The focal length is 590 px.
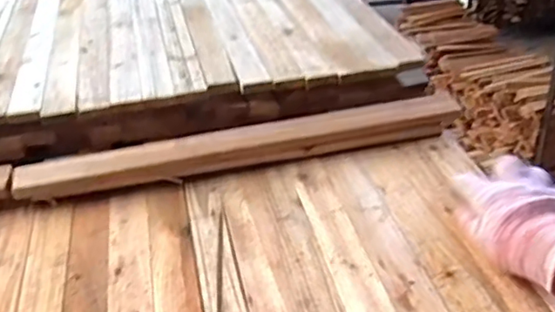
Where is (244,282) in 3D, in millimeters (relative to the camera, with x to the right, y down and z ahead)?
(-31, 119, 547)

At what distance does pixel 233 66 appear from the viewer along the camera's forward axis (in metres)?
0.787

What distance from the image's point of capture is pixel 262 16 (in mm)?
925

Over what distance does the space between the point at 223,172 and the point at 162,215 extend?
9.4 centimetres

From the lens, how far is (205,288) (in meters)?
0.544

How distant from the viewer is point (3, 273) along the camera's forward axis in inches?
22.16

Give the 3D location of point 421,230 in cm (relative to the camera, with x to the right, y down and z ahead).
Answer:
(14.4, 7.5, 59.3)

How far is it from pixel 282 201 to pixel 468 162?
220mm

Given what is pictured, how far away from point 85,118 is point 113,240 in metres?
0.192

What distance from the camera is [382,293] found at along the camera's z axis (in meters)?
0.527

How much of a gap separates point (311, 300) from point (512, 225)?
18.6 centimetres

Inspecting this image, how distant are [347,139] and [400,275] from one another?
210mm

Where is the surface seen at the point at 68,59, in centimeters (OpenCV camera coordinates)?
(-29.5, -13.6, 81.8)

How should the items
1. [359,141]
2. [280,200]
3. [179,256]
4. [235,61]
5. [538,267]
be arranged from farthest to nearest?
[235,61] > [359,141] > [280,200] > [179,256] > [538,267]

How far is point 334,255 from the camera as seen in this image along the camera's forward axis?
1.868ft

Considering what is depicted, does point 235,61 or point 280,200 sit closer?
point 280,200

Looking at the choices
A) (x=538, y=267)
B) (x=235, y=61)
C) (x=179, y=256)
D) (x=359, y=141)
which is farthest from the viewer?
(x=235, y=61)

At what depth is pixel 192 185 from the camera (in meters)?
0.668

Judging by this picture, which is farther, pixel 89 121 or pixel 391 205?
pixel 89 121

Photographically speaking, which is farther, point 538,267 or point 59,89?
point 59,89

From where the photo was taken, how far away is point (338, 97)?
2.558 ft

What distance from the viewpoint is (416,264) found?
21.90 inches

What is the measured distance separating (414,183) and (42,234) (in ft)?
1.326
